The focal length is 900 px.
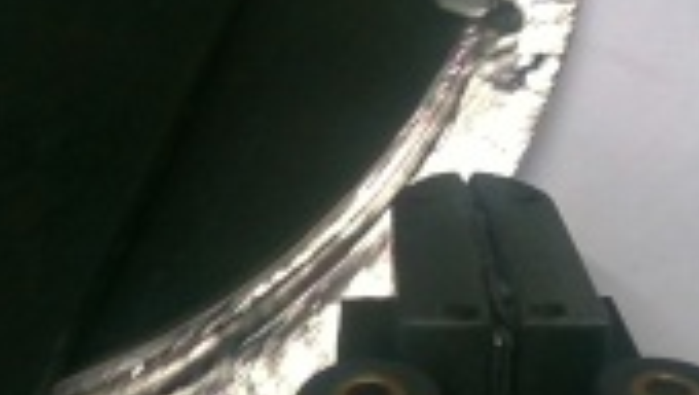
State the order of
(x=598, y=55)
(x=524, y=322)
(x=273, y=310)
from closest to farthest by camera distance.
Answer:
(x=524, y=322) → (x=273, y=310) → (x=598, y=55)

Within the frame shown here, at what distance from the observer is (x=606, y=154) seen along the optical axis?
0.13m

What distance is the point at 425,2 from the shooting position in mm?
120

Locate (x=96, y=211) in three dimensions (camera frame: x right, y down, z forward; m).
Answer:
(-0.028, 0.002, 0.100)

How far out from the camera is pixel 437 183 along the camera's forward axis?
9.7 cm

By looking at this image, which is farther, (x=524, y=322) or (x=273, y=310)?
(x=273, y=310)

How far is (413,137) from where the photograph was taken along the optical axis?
10.3 cm

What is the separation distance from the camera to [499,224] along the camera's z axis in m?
0.09

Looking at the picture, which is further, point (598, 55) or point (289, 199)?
point (598, 55)

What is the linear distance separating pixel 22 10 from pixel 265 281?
0.178 ft

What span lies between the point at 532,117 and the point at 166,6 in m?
0.05

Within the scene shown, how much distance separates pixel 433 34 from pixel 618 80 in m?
0.03

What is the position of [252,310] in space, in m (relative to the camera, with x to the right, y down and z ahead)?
(-0.010, 0.012, 0.093)

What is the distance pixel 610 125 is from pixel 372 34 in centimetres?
3.9

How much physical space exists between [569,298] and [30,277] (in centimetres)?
5.6

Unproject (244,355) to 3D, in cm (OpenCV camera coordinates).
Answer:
(-1.0, 1.6, 9.1)

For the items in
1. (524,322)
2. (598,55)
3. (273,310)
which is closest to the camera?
(524,322)

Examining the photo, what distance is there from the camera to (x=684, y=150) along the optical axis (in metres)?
0.13

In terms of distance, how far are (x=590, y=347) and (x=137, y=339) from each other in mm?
46

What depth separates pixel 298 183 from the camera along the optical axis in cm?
10.0

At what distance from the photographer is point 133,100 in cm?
11.0

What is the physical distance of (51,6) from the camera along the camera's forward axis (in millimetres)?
120
